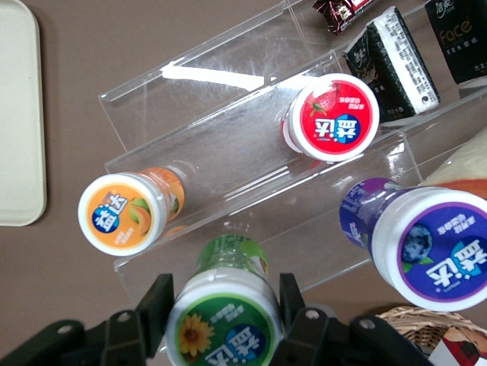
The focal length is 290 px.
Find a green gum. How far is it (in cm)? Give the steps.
Pixel: (222, 321)
Edge pixels: (176, 300), (276, 300)
Size in pixels = 276 - 176 = 100 px
Physical size ≈ 4.5 cm
Distance = focal length × physical size / size in pixels = 290 × 4.5 / 100 = 13.1 cm
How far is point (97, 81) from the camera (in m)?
0.35
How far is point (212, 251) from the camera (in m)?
0.18
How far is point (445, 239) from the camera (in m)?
0.13
